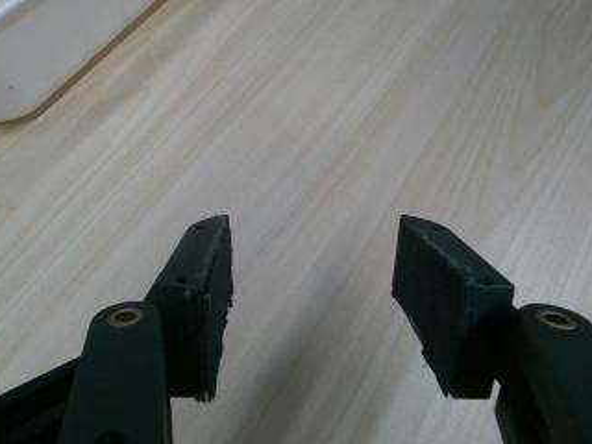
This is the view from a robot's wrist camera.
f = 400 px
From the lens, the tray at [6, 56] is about 15cm away.
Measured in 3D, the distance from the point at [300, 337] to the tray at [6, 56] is 16cm.
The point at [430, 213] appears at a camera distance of 17cm.
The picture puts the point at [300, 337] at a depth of 14cm.
